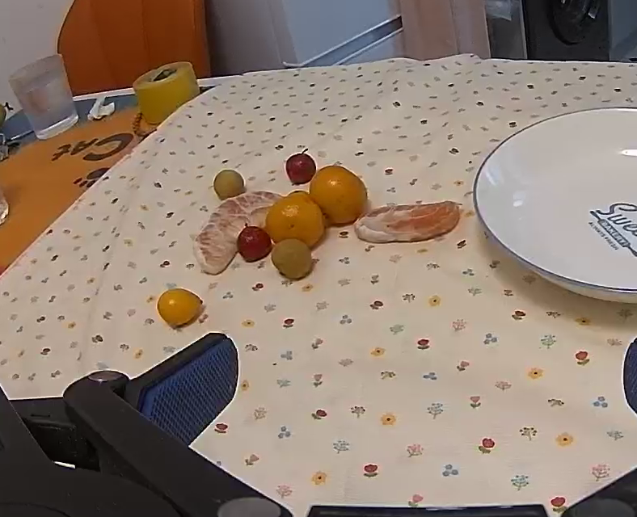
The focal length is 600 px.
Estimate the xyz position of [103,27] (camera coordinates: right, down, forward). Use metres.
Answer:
(-0.544, -0.539, 1.328)

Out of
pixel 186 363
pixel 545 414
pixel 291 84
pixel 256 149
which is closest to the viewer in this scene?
pixel 186 363

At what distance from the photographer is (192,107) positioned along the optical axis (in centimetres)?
66.9

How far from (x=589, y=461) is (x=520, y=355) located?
0.08m

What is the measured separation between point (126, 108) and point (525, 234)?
621mm

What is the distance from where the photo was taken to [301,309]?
384 millimetres

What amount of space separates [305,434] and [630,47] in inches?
98.56

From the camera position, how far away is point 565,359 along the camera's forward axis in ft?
0.96

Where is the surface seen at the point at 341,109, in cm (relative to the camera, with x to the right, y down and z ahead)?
(2.2, -15.4, 61.3)

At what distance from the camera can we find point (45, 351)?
414 millimetres

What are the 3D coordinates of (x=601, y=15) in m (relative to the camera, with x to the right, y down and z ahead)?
(1.027, -0.896, 1.923)

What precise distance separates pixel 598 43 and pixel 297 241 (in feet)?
6.66

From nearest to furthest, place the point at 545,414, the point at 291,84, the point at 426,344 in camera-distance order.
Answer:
the point at 545,414, the point at 426,344, the point at 291,84

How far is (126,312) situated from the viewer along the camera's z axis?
16.80 inches

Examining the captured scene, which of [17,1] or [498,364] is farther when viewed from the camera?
[17,1]

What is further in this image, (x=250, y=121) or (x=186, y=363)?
(x=250, y=121)

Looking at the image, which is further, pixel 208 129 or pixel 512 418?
pixel 208 129

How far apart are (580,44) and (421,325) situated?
1912 millimetres

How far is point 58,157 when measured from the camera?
0.72m

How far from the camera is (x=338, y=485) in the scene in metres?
0.28

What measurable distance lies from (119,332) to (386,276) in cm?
19.2

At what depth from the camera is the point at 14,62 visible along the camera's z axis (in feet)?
4.24

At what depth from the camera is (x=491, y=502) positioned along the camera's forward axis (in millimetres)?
248
